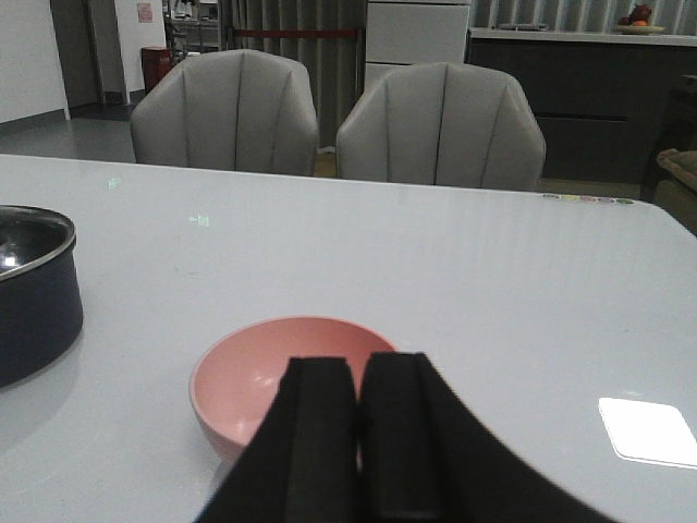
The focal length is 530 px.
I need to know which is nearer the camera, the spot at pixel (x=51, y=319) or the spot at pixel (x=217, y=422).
the spot at pixel (x=217, y=422)
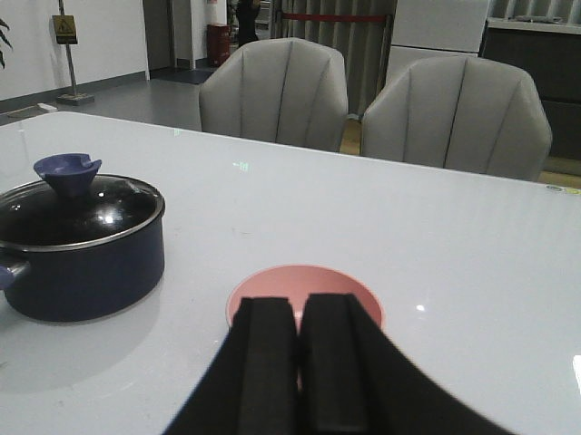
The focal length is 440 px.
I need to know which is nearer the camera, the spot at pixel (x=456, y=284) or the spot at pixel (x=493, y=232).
the spot at pixel (x=456, y=284)
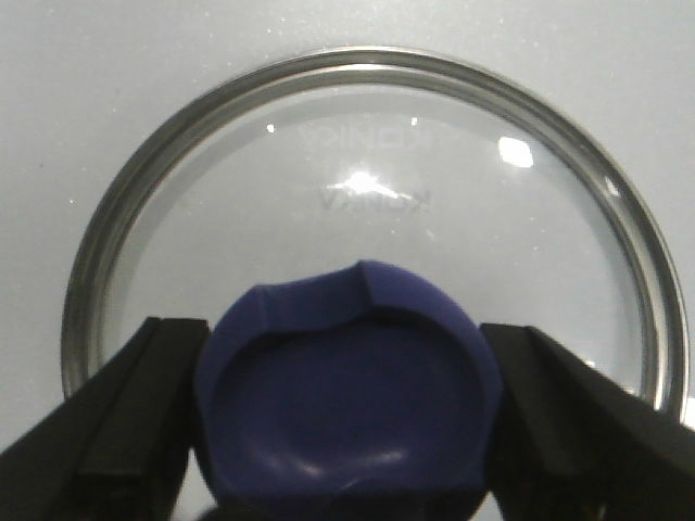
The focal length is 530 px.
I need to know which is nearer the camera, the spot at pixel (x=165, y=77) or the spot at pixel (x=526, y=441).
the spot at pixel (x=526, y=441)
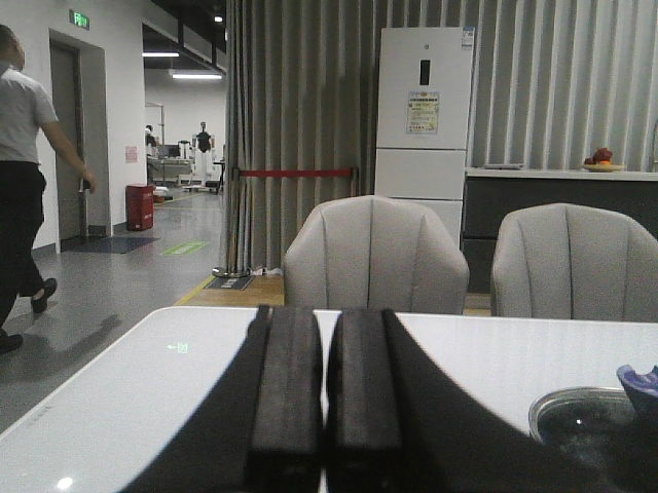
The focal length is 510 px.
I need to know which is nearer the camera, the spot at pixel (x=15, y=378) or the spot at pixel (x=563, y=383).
the spot at pixel (x=563, y=383)
